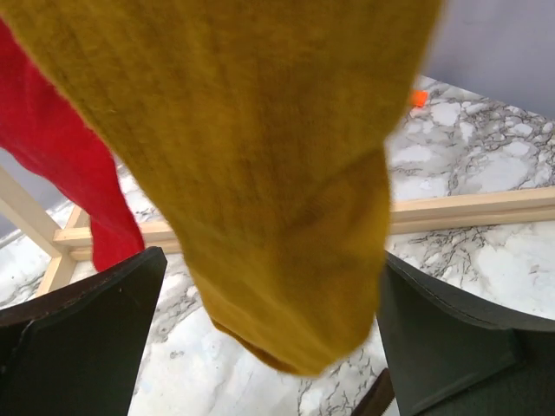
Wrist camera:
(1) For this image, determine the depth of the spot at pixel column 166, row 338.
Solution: 12.0 in
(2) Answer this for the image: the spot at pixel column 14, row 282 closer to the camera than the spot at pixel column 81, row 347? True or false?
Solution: false
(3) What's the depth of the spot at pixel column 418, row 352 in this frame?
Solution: 3.8 in
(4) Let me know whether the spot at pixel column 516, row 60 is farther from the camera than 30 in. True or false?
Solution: false
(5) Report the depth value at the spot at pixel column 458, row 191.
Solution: 15.2 in
